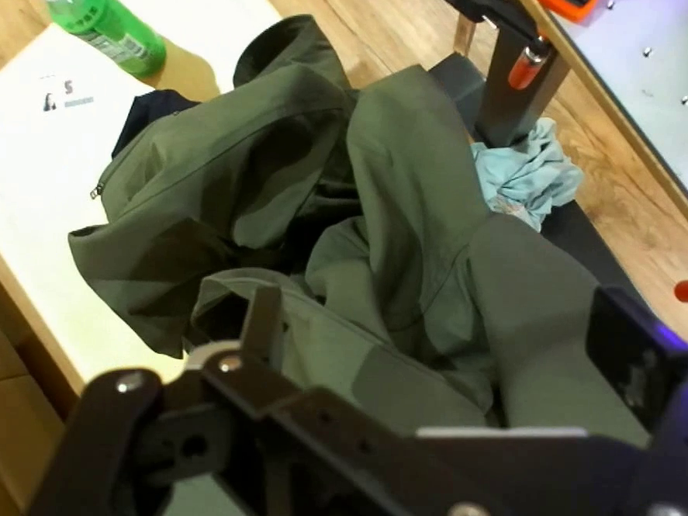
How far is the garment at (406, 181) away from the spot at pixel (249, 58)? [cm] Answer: roughly 39.7 cm
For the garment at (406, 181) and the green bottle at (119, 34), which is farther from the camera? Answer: Looks like the green bottle.
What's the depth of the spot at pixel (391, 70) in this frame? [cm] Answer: 117.3 cm from the camera.
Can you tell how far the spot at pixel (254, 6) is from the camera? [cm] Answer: Around 73.3 cm.
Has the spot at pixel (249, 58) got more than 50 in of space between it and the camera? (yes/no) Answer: no
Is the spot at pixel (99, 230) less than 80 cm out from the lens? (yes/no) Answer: yes
